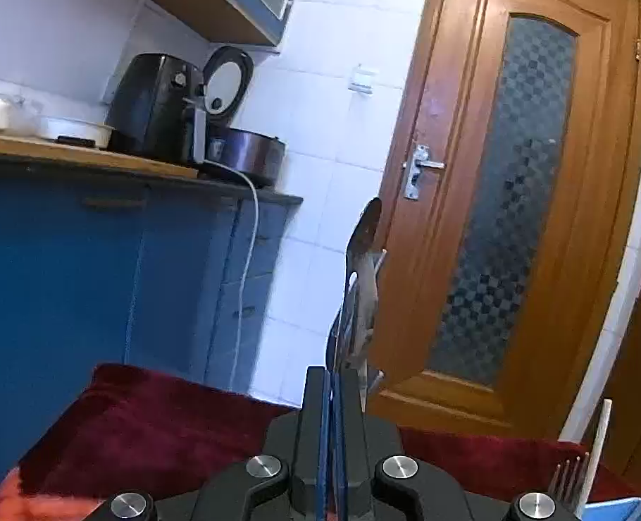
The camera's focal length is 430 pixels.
From the viewpoint of this photo, the wooden door @ (x=514, y=178) is one hundred twenty-nine centimetres away.
From the viewpoint of this photo, the spot at (x=556, y=210) is one hundred twenty-six centimetres away.
From the viewpoint of this photo, the spot at (x=321, y=60) is one hundred forty-three centimetres away.
From the viewpoint of this photo, the spot at (x=120, y=457) is twenty-eight centimetres away.
